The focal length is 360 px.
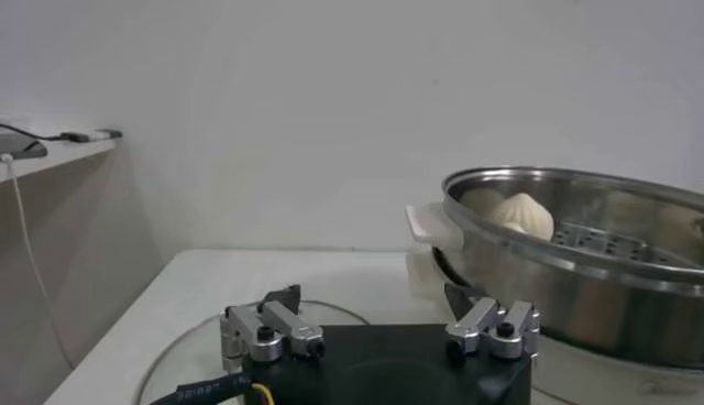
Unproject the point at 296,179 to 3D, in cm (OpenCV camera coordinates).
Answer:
(-10.4, -5.4, 68.0)

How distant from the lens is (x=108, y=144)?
0.619 meters

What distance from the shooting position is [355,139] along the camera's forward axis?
65.9 cm

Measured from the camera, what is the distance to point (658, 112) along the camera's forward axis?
656 mm

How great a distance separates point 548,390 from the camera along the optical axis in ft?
0.936

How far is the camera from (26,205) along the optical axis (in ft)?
2.217

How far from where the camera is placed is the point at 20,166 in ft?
1.470

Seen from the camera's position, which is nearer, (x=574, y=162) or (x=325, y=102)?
(x=325, y=102)

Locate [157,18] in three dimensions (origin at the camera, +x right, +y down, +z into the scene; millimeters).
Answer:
(-314, -308, 582)

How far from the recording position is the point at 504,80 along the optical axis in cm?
63.2

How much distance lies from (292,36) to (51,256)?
638 millimetres

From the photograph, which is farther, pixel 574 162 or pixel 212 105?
pixel 574 162

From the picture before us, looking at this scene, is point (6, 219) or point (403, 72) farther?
point (6, 219)

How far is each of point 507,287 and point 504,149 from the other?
17.88 inches

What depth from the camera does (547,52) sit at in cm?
61.8

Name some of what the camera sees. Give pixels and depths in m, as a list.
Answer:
- baozi (523, 215): 0.426 m
- steamer (572, 258): 0.246 m

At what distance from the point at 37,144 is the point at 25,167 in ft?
0.205

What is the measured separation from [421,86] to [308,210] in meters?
0.307
